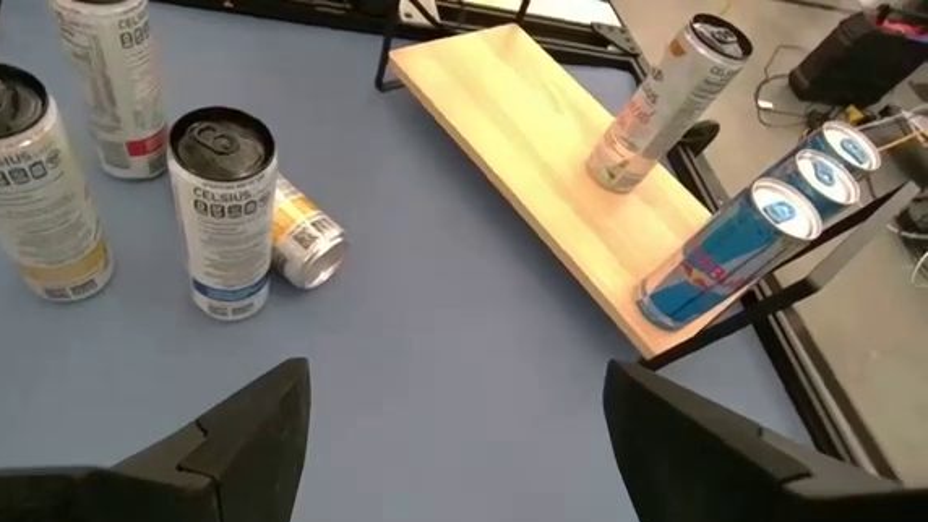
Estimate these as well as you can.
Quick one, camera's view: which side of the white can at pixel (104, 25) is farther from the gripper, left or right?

left

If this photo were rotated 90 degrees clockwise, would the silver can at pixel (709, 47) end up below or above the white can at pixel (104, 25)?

below

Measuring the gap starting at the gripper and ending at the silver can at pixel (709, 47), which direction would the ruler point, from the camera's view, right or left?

right

